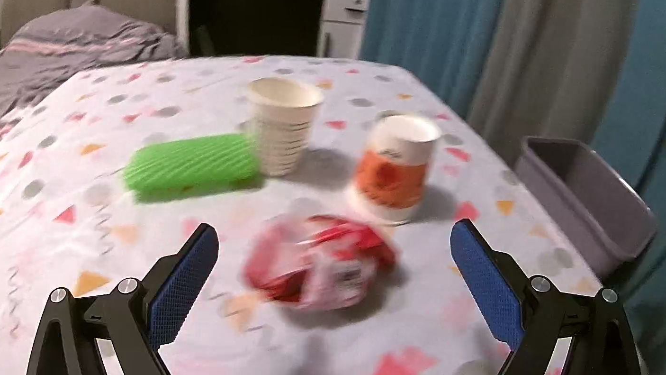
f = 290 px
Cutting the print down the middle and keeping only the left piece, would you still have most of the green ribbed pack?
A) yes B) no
A
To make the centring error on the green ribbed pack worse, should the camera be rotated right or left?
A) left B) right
B
